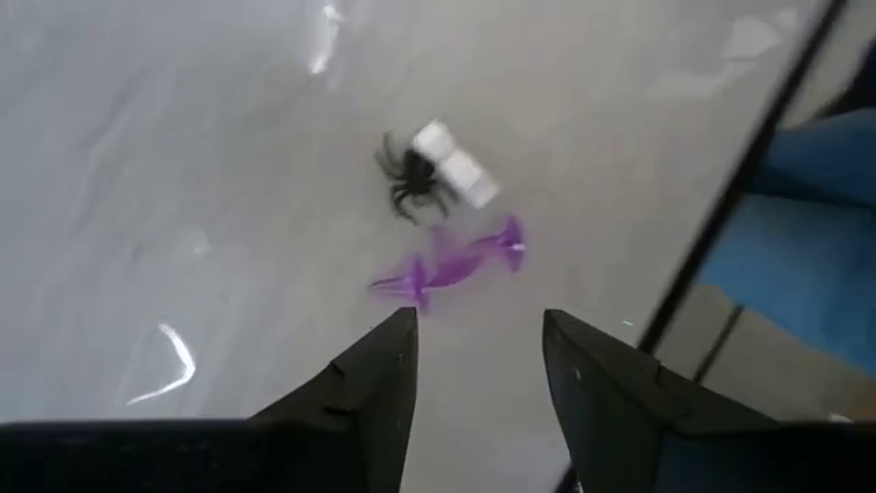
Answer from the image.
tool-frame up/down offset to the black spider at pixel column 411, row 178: Up 25 mm.
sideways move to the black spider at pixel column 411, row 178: Left 21 mm.
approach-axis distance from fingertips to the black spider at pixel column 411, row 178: 62 mm.
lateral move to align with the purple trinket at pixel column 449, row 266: Left 7 mm.
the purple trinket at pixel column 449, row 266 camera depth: 180 mm.
